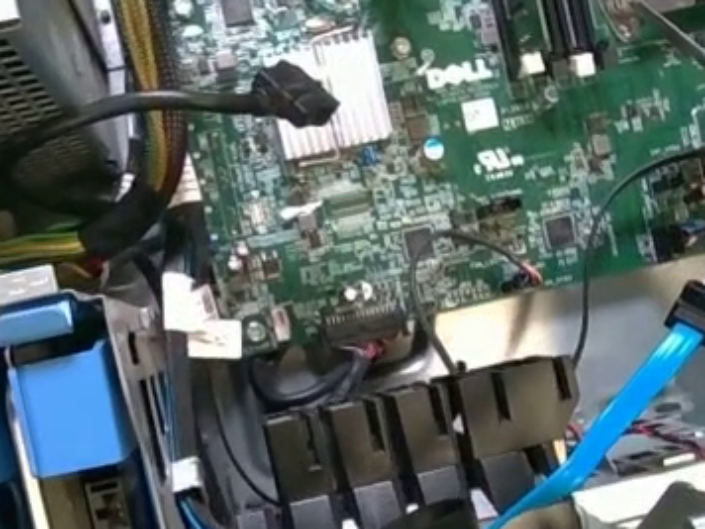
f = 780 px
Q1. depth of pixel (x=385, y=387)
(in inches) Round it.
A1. Its depth is about 13 inches.

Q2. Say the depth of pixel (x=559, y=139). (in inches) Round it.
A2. I'd say 13 inches.

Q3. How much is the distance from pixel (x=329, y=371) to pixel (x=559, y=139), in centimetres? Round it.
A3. Somewhere around 14 centimetres.

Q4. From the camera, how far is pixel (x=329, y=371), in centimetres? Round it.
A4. Somewhere near 32 centimetres.

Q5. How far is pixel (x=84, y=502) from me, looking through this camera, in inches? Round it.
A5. Close to 7 inches.

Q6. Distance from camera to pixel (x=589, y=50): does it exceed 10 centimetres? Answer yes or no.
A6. yes

